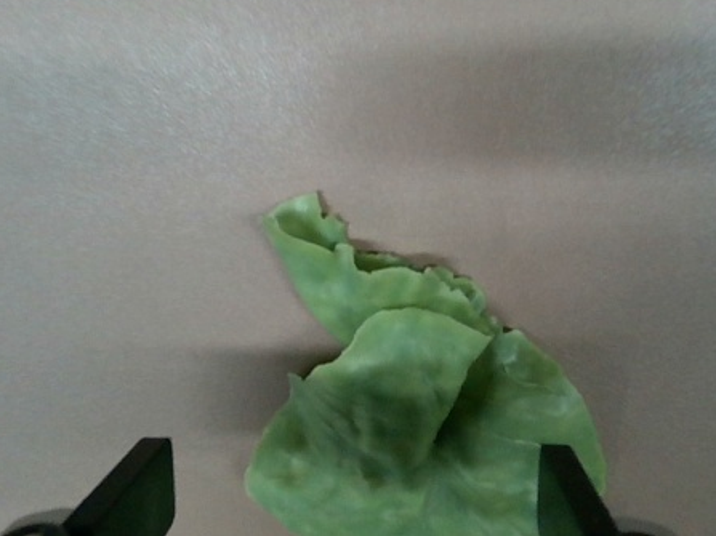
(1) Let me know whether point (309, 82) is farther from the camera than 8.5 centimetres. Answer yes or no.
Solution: Yes
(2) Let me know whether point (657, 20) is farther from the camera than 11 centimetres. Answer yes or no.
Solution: Yes
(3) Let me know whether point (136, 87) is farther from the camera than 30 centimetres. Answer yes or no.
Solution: No
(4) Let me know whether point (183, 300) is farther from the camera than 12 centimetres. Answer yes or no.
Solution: Yes
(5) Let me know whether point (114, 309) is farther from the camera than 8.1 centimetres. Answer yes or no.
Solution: Yes
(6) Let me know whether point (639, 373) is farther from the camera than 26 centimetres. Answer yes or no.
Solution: No
